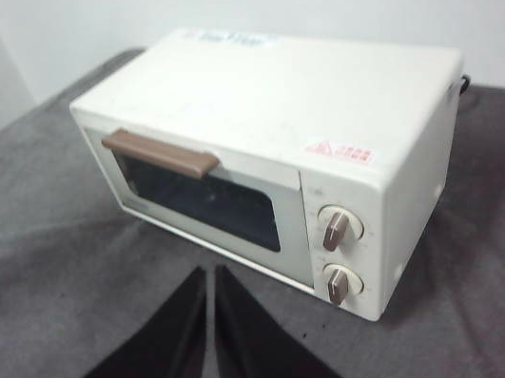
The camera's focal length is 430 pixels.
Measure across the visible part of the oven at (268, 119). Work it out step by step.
Actual span ≈ 26.6 cm
Opposite edges: (210, 249), (305, 39)
Span in pixels = √((305 - 210)² + (249 - 39)²) = 230 px
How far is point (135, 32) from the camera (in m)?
1.073
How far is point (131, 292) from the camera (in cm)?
52.6
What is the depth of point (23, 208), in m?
0.701
